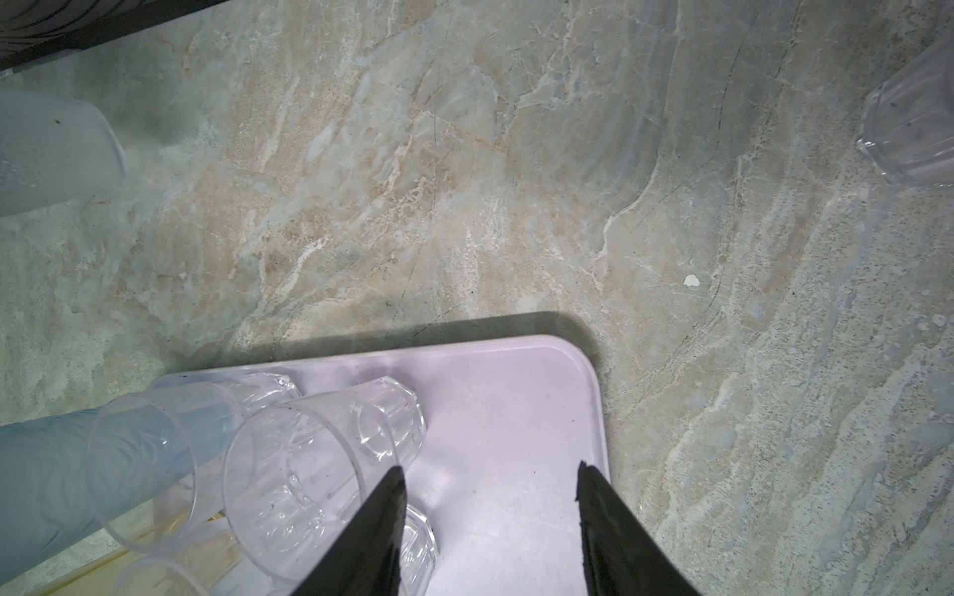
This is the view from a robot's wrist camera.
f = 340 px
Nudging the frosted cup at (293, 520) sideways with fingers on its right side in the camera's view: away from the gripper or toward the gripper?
away from the gripper
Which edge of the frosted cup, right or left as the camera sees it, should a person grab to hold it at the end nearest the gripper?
right
